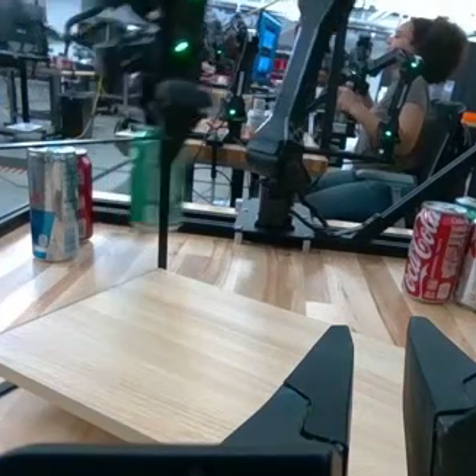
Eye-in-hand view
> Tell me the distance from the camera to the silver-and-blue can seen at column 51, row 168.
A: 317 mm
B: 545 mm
B: 545 mm
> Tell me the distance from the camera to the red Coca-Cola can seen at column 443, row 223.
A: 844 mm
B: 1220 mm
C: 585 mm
C: 585 mm
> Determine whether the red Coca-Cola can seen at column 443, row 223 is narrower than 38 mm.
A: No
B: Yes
A: No
